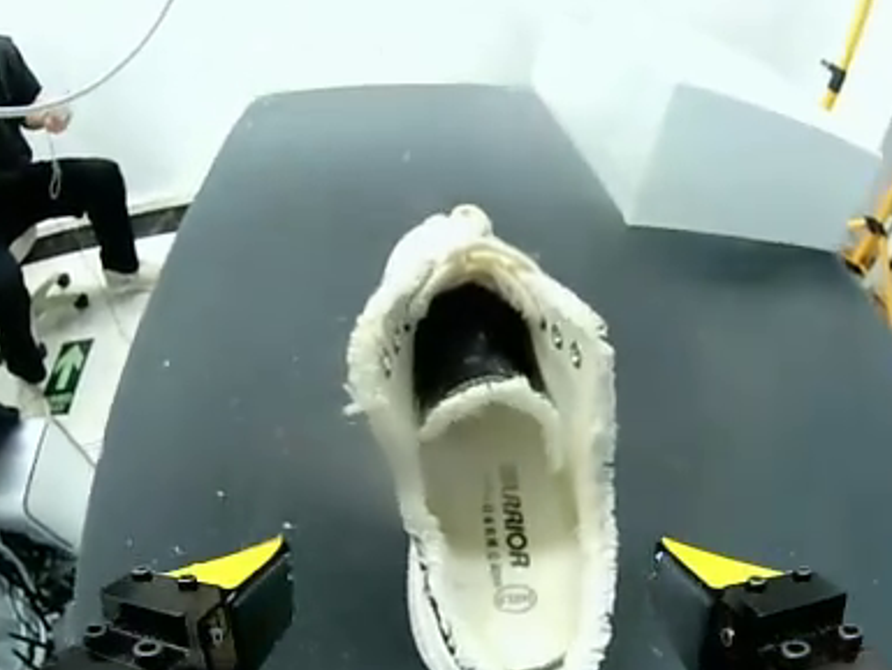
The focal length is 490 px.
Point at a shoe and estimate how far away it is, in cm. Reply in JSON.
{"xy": [478, 362], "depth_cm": 18.8}
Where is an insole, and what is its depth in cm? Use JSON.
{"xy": [503, 506], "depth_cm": 20.8}
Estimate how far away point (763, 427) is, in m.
0.279
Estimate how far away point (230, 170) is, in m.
0.414
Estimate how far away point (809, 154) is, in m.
0.344
